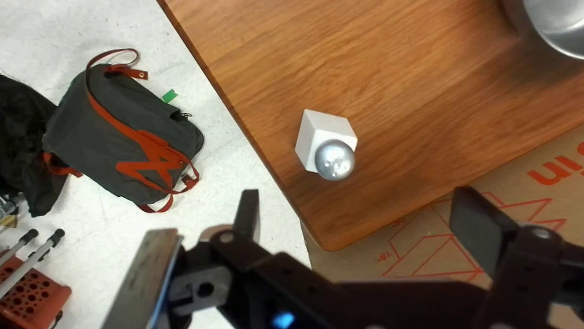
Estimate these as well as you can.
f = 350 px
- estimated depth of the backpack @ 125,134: 918 millimeters
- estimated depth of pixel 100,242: 1124 millimeters
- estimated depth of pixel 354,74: 279 millimeters
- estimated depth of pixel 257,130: 289 millimeters
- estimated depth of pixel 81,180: 1052 millimeters
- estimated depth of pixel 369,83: 282 millimeters
